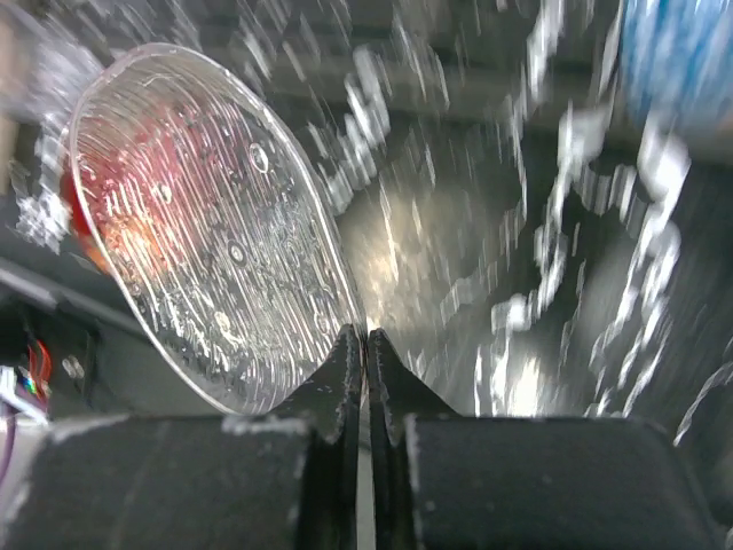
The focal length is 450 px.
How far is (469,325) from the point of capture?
0.872ft

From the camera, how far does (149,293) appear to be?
0.20 meters

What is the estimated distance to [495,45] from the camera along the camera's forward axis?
9.70 inches

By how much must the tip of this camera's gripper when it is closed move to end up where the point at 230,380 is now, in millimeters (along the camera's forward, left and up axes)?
(49, 60, -25)

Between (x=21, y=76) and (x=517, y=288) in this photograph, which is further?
(x=21, y=76)

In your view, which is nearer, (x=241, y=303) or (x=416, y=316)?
(x=241, y=303)

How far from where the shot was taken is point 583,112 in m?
0.23

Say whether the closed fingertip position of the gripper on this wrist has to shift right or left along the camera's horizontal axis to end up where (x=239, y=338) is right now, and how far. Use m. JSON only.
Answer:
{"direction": "left", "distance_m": 0.054}

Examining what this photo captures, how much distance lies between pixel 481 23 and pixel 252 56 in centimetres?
15.6

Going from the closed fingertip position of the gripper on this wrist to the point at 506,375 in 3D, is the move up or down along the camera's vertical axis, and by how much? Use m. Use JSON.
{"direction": "down", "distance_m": 0.036}

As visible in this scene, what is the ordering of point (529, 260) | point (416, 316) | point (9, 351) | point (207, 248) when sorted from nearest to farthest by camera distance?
point (207, 248)
point (529, 260)
point (416, 316)
point (9, 351)

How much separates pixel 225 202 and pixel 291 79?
0.16 m

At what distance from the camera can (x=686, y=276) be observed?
0.22 m

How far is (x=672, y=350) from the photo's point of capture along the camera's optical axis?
226 millimetres

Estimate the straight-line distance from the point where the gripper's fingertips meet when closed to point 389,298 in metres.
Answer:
0.14

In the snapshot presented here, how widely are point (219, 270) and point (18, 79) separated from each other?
1.252 ft

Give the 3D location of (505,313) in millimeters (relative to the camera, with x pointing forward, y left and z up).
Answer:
(257, -77, -19)

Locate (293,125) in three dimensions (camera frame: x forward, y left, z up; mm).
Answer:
(299, 52, 103)

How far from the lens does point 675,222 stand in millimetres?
221

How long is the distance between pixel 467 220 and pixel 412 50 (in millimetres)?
106

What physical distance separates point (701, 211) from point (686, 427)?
11.0cm

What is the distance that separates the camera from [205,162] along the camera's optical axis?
173 mm

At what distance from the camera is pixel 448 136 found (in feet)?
0.86

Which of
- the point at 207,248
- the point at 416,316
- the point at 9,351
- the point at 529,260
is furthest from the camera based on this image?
the point at 9,351

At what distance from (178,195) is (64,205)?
292 mm

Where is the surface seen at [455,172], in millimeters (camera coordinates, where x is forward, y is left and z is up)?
(261, -49, 63)

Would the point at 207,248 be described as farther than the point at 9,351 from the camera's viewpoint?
No
